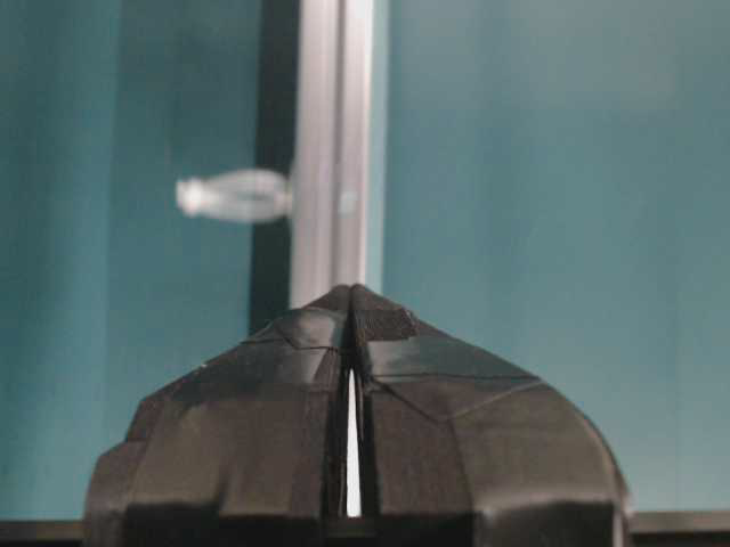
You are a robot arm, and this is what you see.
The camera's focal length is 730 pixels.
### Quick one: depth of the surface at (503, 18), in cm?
36.6

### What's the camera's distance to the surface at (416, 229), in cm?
35.8

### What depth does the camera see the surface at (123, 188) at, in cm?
35.2

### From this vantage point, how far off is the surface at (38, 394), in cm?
34.3

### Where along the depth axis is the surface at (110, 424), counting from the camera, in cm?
34.3

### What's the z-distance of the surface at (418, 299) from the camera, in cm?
35.6

